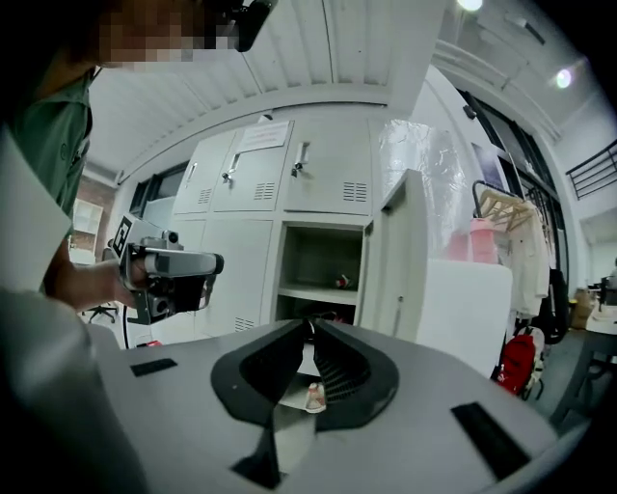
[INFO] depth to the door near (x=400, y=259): 19 cm
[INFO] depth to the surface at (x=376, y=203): 38 cm
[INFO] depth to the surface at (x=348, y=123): 44 cm
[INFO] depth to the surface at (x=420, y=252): 14 cm
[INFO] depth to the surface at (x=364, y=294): 36 cm
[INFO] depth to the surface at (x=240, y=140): 52 cm
